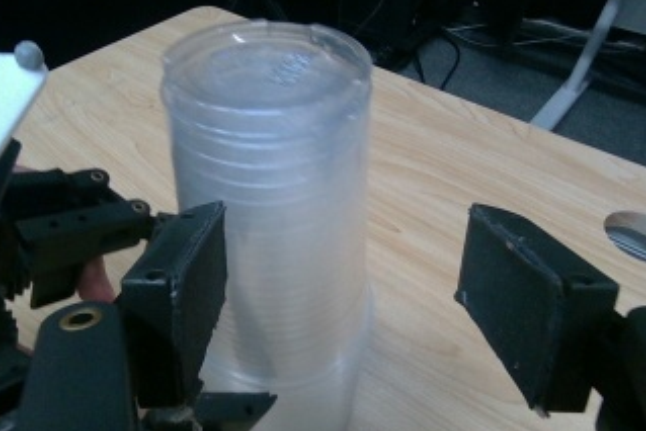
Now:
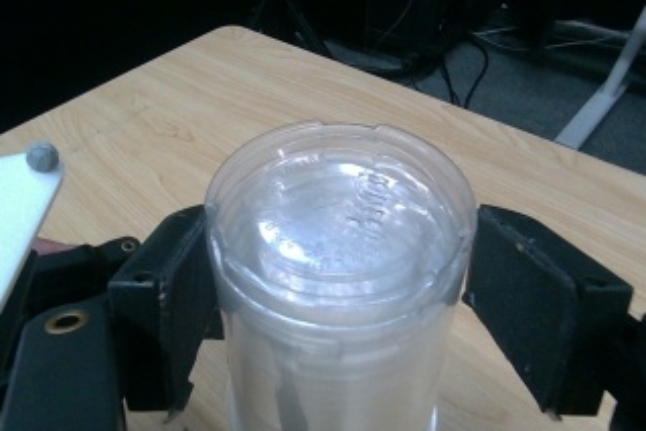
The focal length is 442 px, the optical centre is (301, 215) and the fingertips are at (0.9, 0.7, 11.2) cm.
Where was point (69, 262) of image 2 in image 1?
[42, 181]
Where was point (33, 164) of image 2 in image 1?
[21, 62]
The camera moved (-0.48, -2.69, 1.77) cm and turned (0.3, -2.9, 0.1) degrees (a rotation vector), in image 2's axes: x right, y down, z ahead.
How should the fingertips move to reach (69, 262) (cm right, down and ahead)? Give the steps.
In image 1: (42, 181)
Lens distortion: small
With the camera's turn undone = (42, 181) rotated by (-0.3, 2.9, -0.1) degrees = (71, 185)
Disparity in y = 185 - 262 = -77 px
Pixels from centre = 185 - 215 = -30 px
Depth = (focal length × move down - pixels from centre × move ahead) / disparity = (442 × (-2.69) - (-30) × 1.77) / (-77) = (-1188.98 - (-53.1)) / (-77) = -1135.88 / (-77) = 14.8 cm
Right of the camera = (x - centre x) × depth / focal length = (69 - 301) × 14.8 / 442 = -7.8 cm
Down from the camera = (y - centre y) × depth / focal length = (262 - 215) × 14.8 / 442 = 1.6 cm
Offset = (right, down, depth) - fingertips = (-7.8, 1.6, 14.8) - (0.9, 0.7, 11.2) = (-8.7, 0.9, 3.6) cm
Would closing now pinch that exact spot? no
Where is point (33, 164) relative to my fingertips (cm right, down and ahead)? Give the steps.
In image 1: (21, 62)
Lens distortion: small
With the camera's turn undone = (21, 62) rotated by (-0.3, 2.9, -0.1) degrees = (52, 70)
Disparity in y = 70 - 164 = -94 px
Pixels from centre = 70 - 215 = -145 px
Depth = (focal length × move down - pixels from centre × move ahead) / disparity = (442 × (-2.69) - (-145) × 1.77) / (-94) = (-1188.98 - (-256.65)) / (-94) = -932.33 / (-94) = 9.9 cm
Right of the camera = (x - centre x) × depth / focal length = (33 - 301) × 9.9 / 442 = -6.0 cm
Down from the camera = (y - centre y) × depth / focal length = (164 - 215) × 9.9 / 442 = -1.1 cm
Offset = (right, down, depth) - fingertips = (-6.0, -1.1, 9.9) - (0.9, 0.7, 11.2) = (-6.9, -1.8, -1.3) cm
Would closing now pinch that exact spot? no
